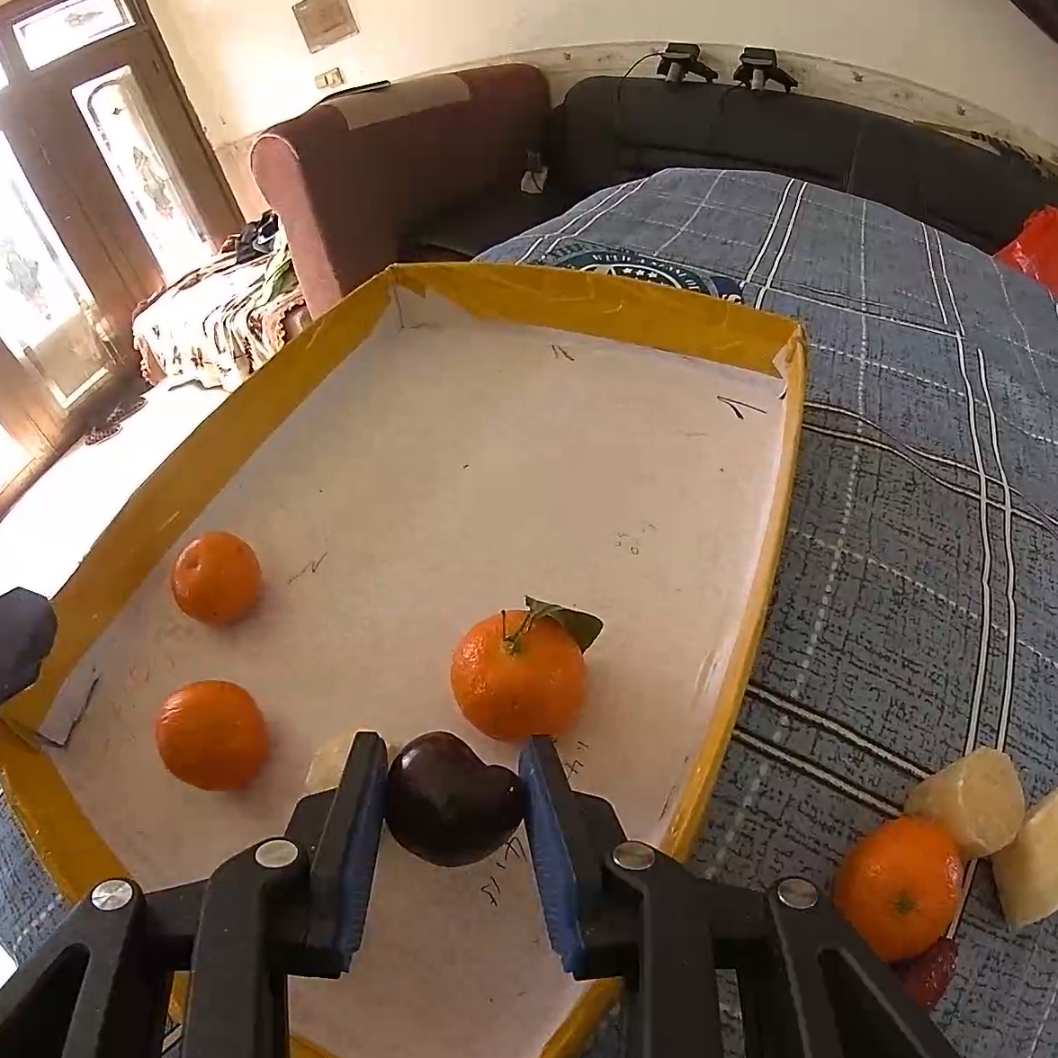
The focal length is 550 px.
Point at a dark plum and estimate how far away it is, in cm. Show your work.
Location: (453, 807)
Endpoints: (390, 766), (506, 840)
Apparent span = sqrt((506 - 390)**2 + (840 - 766)**2) = 138 px
True span ~ 2.8 cm
Distance = focal length * true span / apparent span = 550 * 2.8 / 138 = 11.2 cm
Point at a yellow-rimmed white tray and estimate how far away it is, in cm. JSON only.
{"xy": [468, 441], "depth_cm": 23.5}
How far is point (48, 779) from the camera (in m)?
0.164
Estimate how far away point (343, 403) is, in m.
0.267
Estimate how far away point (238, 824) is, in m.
0.159
